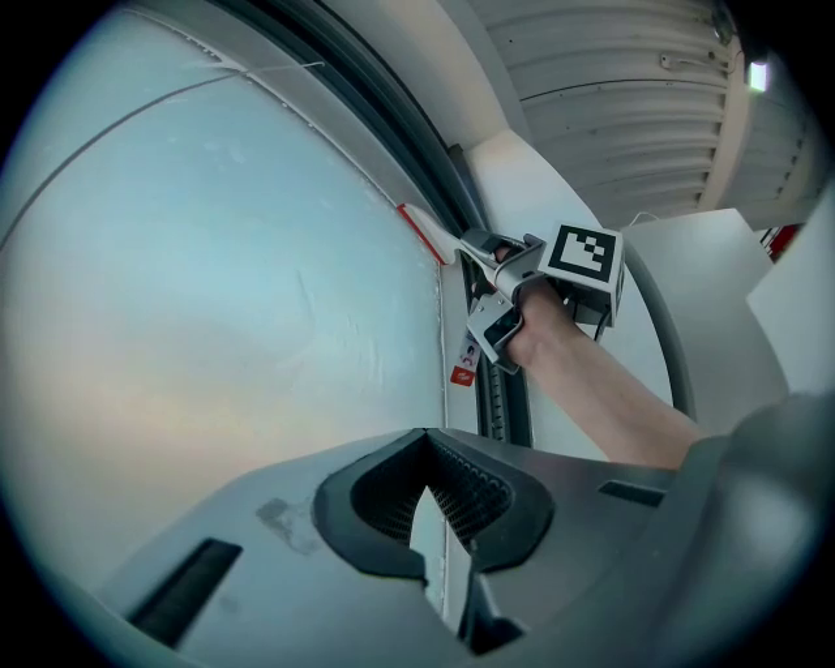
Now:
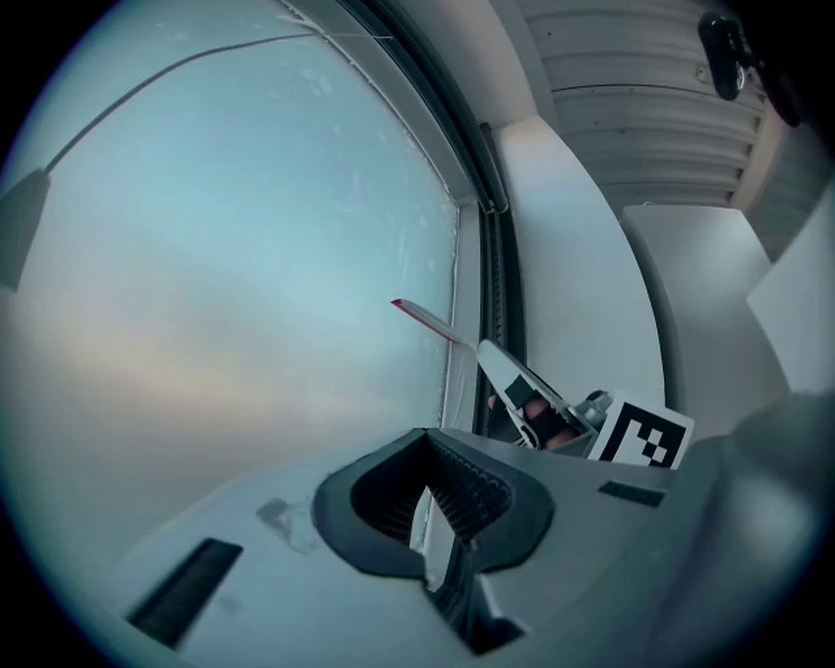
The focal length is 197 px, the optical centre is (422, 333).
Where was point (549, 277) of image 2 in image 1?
hidden
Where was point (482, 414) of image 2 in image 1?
hidden
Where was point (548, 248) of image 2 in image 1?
hidden
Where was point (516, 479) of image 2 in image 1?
on the gripper
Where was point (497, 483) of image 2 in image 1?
on the gripper
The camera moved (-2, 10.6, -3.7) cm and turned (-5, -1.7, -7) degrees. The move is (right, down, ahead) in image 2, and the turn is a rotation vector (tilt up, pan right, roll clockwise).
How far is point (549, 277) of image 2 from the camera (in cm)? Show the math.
Same point in image 1: hidden, so can't triangulate
Depth by eye ≈ 36.0 cm
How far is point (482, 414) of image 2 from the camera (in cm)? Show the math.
Same point in image 1: hidden, so can't triangulate
Depth by eye ≈ 26.7 cm
